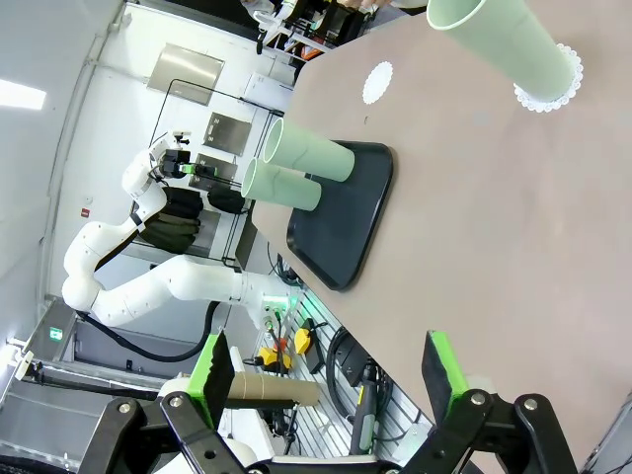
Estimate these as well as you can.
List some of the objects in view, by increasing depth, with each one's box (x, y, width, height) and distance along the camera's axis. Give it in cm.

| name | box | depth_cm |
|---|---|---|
| light green cup | [427, 0, 147, 102] | 23.7 |
| white paper doily | [514, 43, 70, 70] | 33.7 |
| light green cup | [264, 118, 91, 64] | 59.4 |
| white paper doily | [362, 61, 31, 44] | 65.6 |
| black tray | [286, 141, 107, 149] | 67.7 |
| light green cup | [241, 159, 81, 52] | 70.2 |

